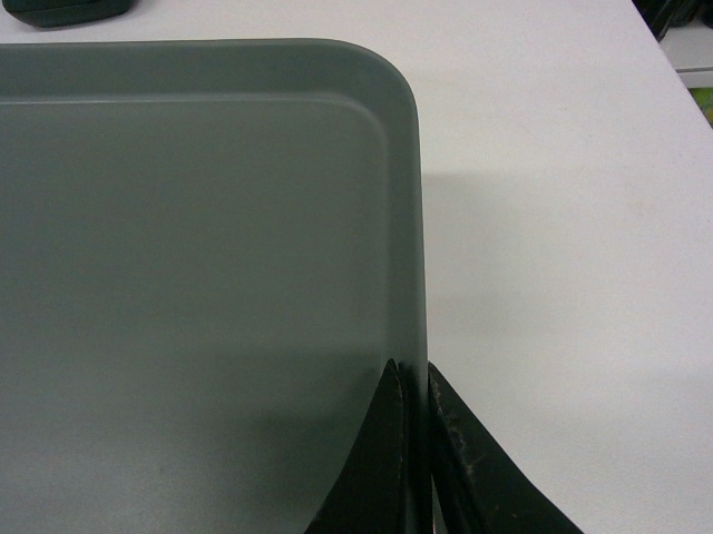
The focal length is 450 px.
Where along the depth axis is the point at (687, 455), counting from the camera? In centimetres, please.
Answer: 15.9 centimetres
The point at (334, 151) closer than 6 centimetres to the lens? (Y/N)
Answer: N
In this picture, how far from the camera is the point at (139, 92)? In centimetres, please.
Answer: 15.6 centimetres
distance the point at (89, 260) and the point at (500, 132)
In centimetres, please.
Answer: 21.7 centimetres
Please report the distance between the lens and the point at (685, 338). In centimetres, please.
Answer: 18.2 centimetres
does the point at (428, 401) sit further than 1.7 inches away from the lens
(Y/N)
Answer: Y
